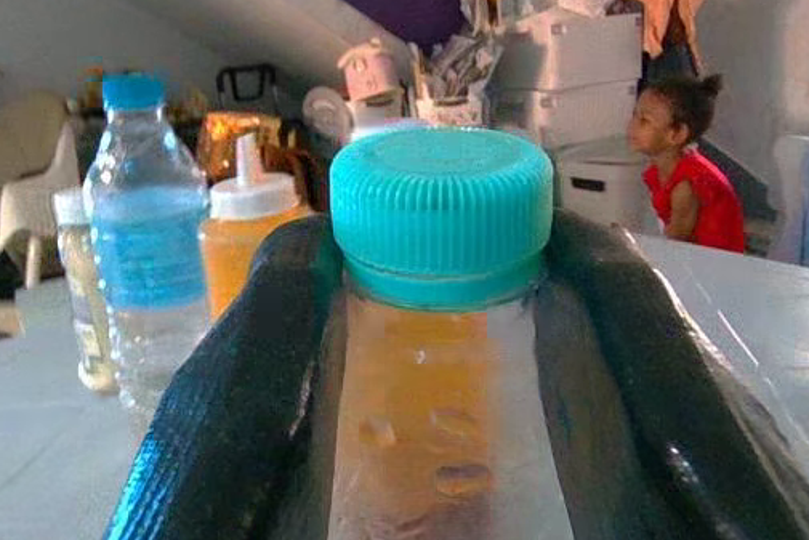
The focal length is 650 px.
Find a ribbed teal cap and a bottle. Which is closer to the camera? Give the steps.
Ribbed teal cap: pixel (439, 210), depth ≈ 7.8 cm
Bottle: pixel (144, 189), depth ≈ 33.2 cm
Depths: 7.8 < 33.2
Closer: ribbed teal cap
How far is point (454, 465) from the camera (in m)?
0.108
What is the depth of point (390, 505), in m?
0.109
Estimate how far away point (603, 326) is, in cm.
6.9
